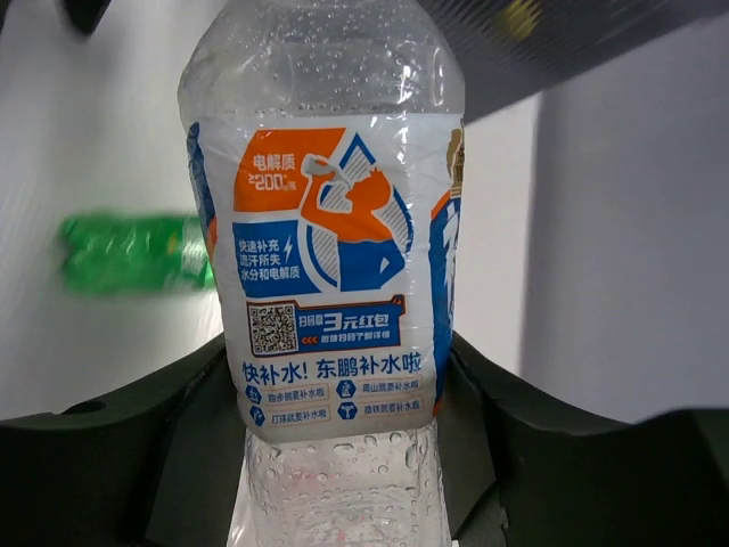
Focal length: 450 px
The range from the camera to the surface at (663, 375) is 42.8 cm.
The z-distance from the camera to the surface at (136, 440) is 6.5 cm.
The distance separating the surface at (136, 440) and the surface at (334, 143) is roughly 5.9 cm.
